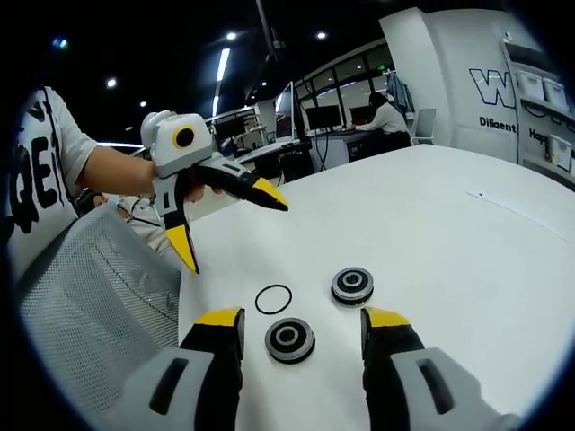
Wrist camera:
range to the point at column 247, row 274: 251 millimetres.
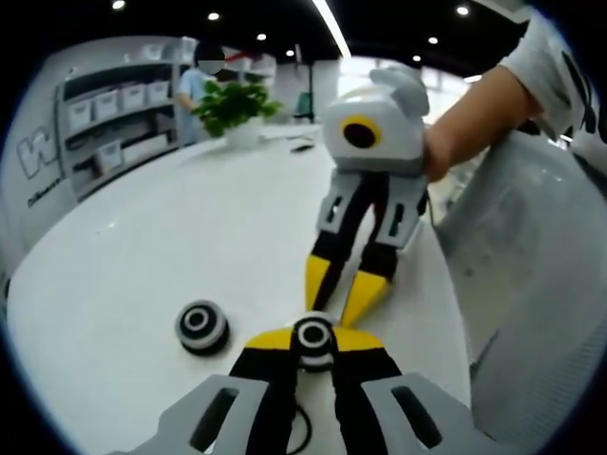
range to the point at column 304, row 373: 109 millimetres.
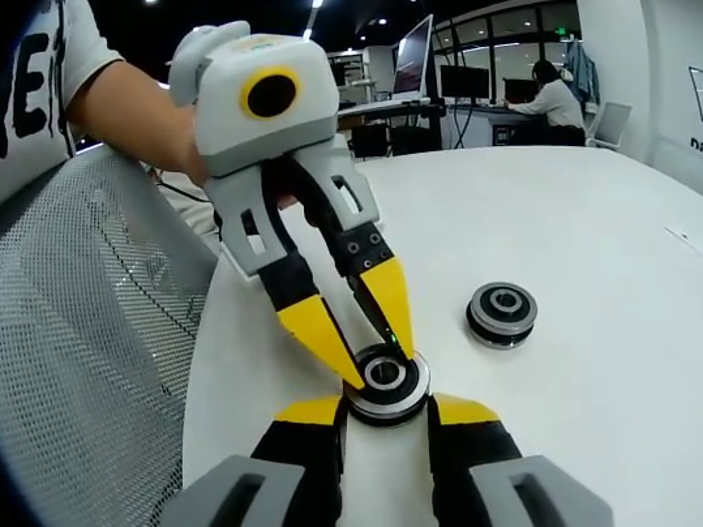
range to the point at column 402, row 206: 319 millimetres.
